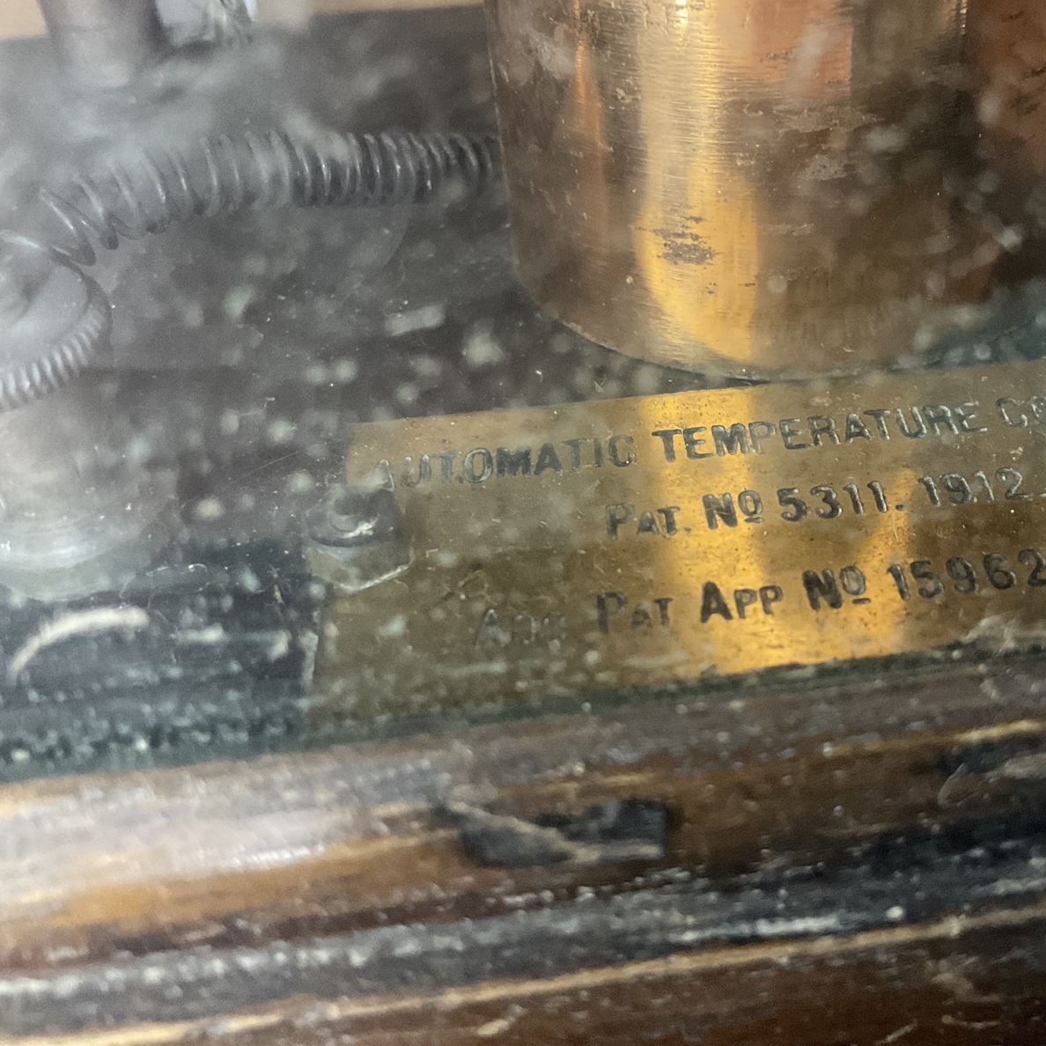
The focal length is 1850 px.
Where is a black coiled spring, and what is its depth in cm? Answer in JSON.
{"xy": [250, 182], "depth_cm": 16.1}
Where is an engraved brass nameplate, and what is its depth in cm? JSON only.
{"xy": [806, 530], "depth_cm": 13.8}
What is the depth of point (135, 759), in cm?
12.6
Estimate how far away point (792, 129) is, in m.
0.139
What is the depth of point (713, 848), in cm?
13.3
